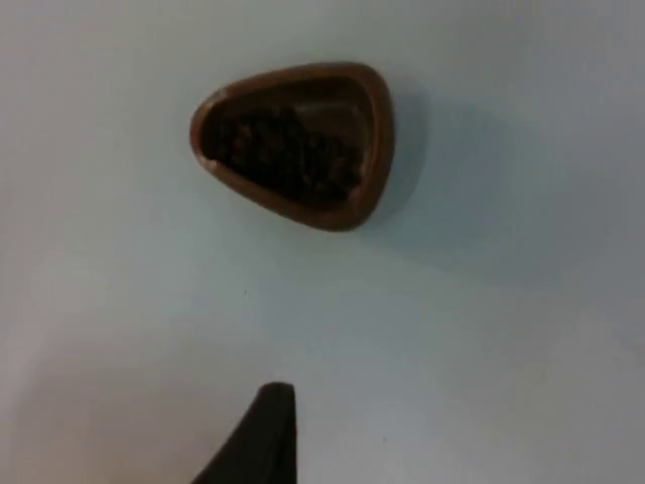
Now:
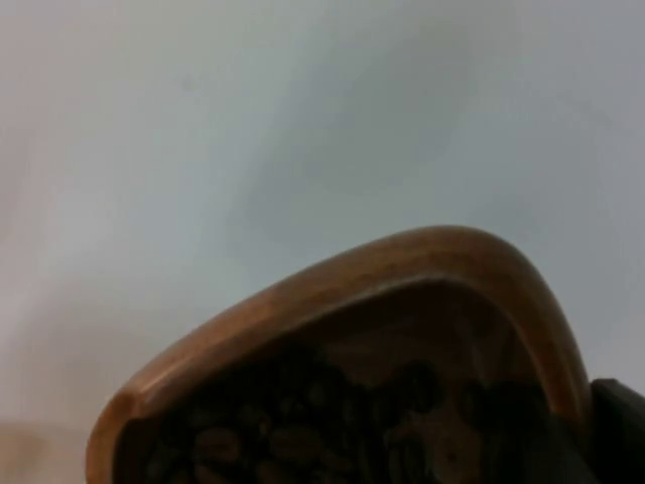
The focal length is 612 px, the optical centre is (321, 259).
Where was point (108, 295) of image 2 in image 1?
[228, 394]
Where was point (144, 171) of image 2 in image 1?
[258, 249]
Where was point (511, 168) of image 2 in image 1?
out of view
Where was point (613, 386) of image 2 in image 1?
on the gripper
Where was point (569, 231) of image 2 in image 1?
out of view
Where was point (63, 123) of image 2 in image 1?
[165, 202]
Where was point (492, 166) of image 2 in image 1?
out of view
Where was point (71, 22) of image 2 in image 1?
[164, 87]
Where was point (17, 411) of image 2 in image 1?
out of view
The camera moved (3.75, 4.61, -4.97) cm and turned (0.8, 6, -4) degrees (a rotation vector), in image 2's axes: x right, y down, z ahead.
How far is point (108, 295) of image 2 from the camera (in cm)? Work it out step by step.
Match in image 1: (228, 394)
Lens distortion: small
With the camera's turn undone = (228, 394) rotated by (-0.8, -6, 4) degrees = (151, 397)
Disparity in y = 397 - 295 = 102 px
Pixels from centre = 397 - 259 = 138 px
Depth = (focal length · move down - pixels from centre · move ahead) / disparity = (612 · 4.61 - 138 · (-4.97)) / 102 = (2821.32 - (-685.86)) / 102 = 3507.18 / 102 = 34.4 cm
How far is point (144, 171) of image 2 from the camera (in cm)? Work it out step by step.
Match in image 1: (258, 249)
Lens distortion: small
With the camera's turn undone = (258, 249) rotated by (-0.8, -6, 4) degrees = (193, 251)
Disparity in y = 251 - 171 = 80 px
Pixels from centre = 251 - 259 = -8 px
Depth = (focal length · move down - pixels from centre · move ahead) / disparity = (612 · 4.61 - (-8) · (-4.97)) / 80 = (2821.32 - 39.76) / 80 = 2781.56 / 80 = 34.8 cm
